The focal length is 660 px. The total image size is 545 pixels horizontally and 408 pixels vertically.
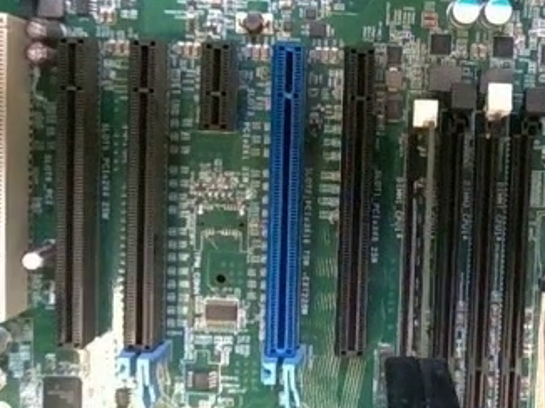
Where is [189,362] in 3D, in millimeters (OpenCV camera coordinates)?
(-25, 48, 208)

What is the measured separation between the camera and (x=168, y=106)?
0.662 ft

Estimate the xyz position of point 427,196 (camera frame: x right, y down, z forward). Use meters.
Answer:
(0.046, -0.002, 0.191)

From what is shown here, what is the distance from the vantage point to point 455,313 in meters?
0.20

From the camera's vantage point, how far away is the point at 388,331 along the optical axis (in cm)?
20.0

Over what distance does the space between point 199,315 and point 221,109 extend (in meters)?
0.06

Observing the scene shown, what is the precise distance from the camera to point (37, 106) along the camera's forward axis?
20.5 centimetres

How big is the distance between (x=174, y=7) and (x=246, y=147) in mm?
47

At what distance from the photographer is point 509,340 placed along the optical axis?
7.61 inches

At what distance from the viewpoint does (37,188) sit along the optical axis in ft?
0.68

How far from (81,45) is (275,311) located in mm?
95

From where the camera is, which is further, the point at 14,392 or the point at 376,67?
the point at 14,392

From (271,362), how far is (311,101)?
0.08 metres

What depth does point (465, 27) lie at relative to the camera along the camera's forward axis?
0.19 metres

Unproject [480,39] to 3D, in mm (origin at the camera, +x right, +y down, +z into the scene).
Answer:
(62, -49, 189)

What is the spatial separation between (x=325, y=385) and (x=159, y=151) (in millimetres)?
87

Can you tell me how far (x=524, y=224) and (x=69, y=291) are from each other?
5.34 inches

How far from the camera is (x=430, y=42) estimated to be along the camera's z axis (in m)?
0.19

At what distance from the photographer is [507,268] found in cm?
19.1
